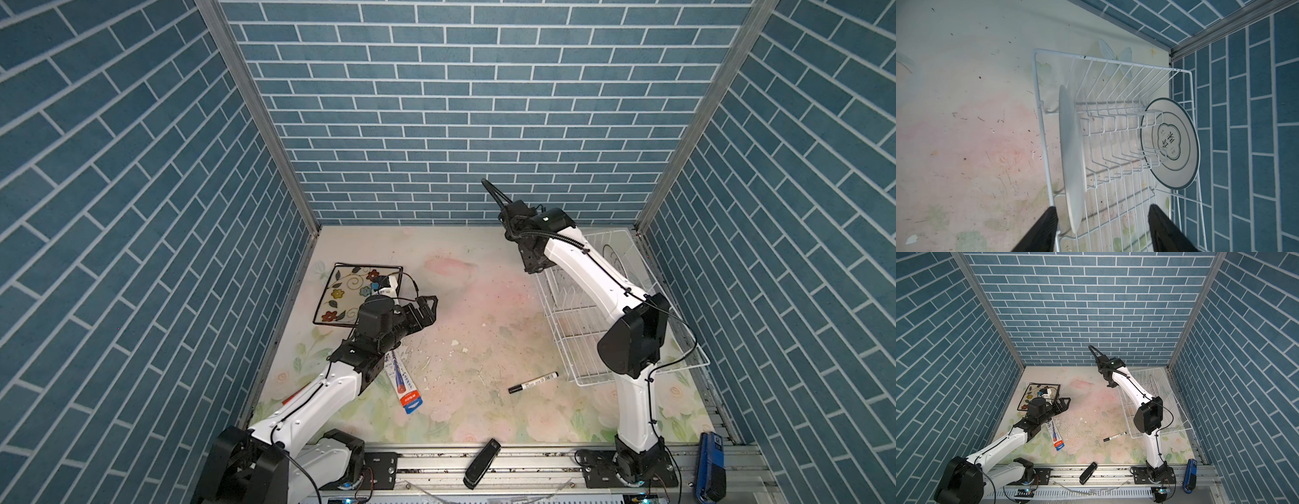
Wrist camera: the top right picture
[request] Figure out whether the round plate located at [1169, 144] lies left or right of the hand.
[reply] right
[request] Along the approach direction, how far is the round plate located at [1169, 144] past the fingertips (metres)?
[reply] 0.201
